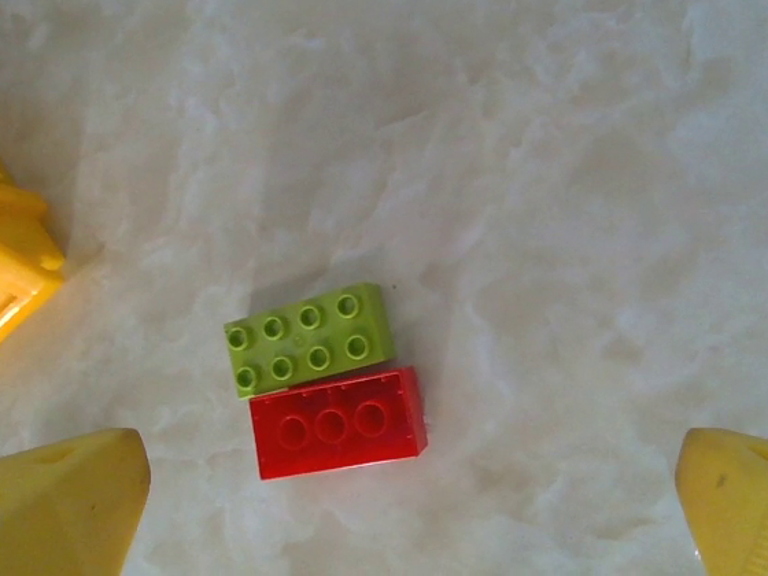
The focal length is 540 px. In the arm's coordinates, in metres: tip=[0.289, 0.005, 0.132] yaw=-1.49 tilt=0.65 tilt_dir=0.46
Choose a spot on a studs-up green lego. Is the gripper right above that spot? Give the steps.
Studs-up green lego: at (335, 332)
Going straight down, the gripper lands at: (496, 387)
Offset right in the image ≈ -0.059 m
Offset up in the image ≈ 0.021 m
Image right, in the arm's axes = (cos(yaw), sin(yaw)) = (cos(-1.49), sin(-1.49)) = (0.081, -0.997)
Image up, in the arm's axes = (-sin(yaw), cos(yaw)) = (0.997, 0.081)
Move = offset right · image right + offset up · image up = -0.059 · (0.081, -0.997) + 0.021 · (0.997, 0.081) = (0.016, 0.061) m
New position = tip + move = (0.289, 0.005) + (0.016, 0.061) = (0.305, 0.066) m
Length of the move = √(0.016² + 0.061²) = 0.063 m
Lined up (within 0.02 m)? 0.063 ≥ 0.02, so no
